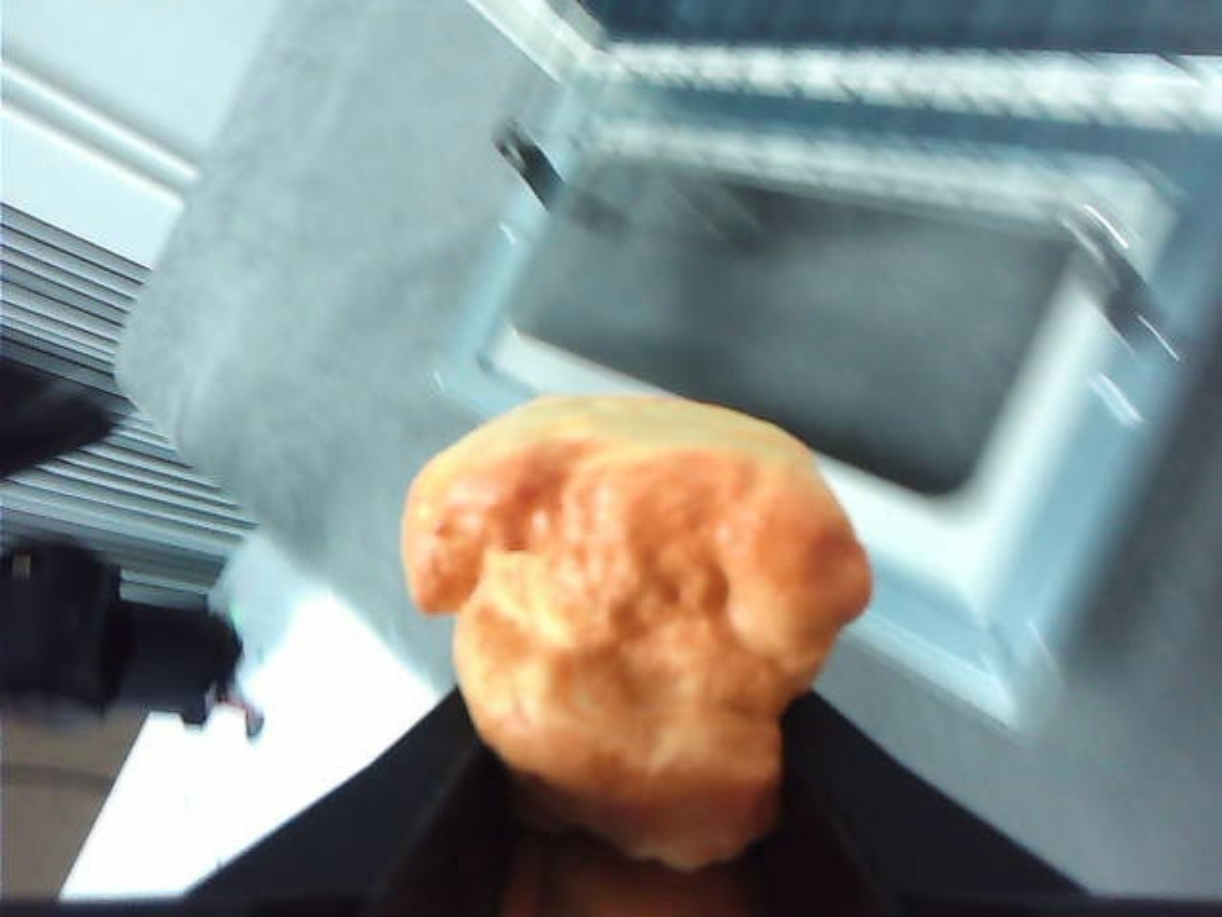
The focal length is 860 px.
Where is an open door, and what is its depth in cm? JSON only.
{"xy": [955, 556], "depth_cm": 27.8}
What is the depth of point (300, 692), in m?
0.47
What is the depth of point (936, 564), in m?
0.28
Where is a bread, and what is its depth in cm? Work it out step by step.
Location: (640, 612)
Edges: (405, 513), (806, 687)
Apparent span = √((806 - 405)² + (687 - 513)²) = 437 px
Actual span ≈ 4.5 cm
Distance from the camera = focal length · actual span / apparent span = 860 · 4.5 / 437 = 8.9 cm
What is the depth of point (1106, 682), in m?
0.25
